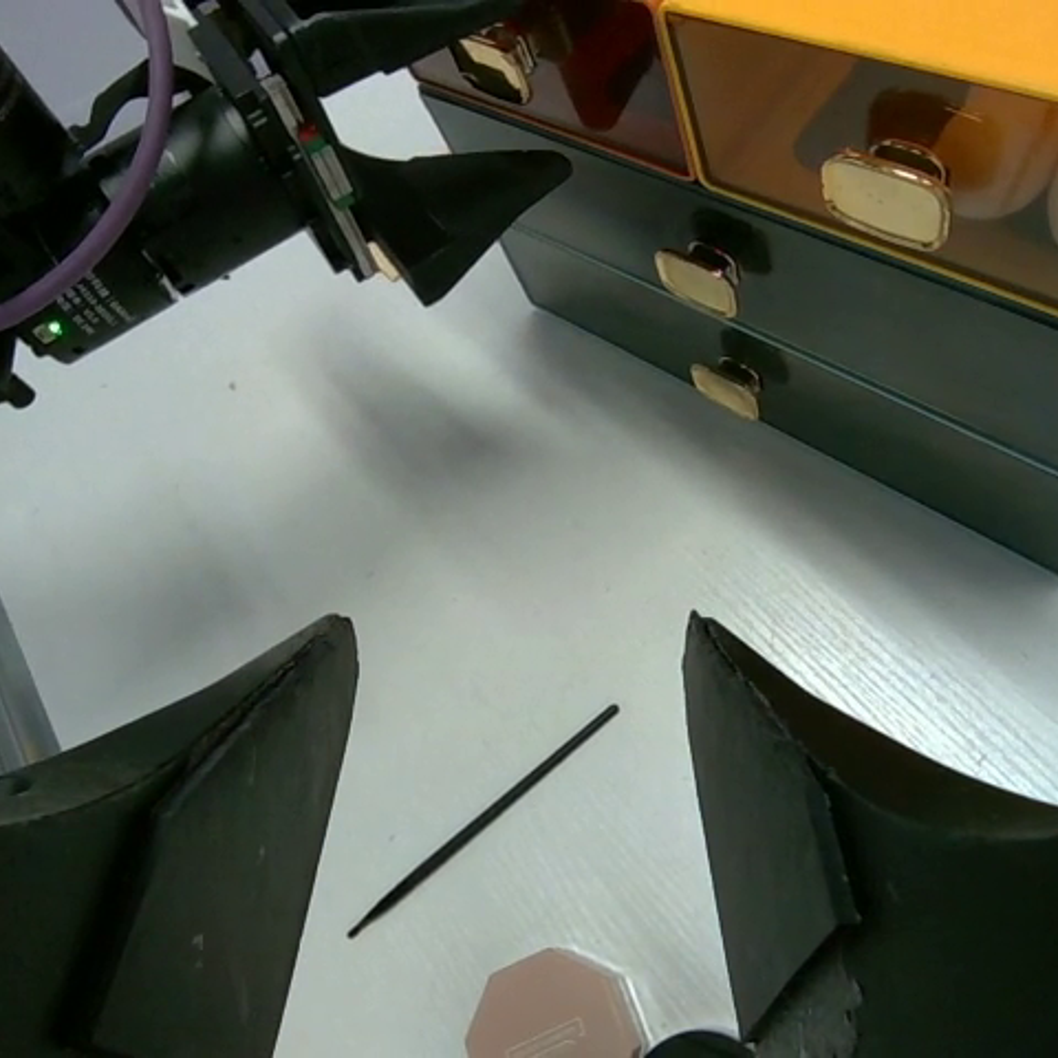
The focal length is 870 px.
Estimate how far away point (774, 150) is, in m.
0.27
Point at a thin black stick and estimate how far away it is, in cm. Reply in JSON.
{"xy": [552, 761], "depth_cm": 40.3}
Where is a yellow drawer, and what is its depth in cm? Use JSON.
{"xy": [1052, 153], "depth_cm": 20.2}
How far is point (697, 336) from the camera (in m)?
0.41
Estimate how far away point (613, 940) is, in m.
0.36
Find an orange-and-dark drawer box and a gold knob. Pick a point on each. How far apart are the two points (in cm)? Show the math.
Orange-and-dark drawer box: pixel (571, 67), depth ~ 29.9 cm
Gold knob: pixel (699, 276), depth ~ 33.2 cm
Offset in the image plane ~ 8.0 cm
Depth offset = 33.2 - 29.9 = 3.3 cm
Distance = sqrt(offset in the image plane**2 + depth offset**2) = sqrt(8.0**2 + 3.3**2) = 8.7 cm
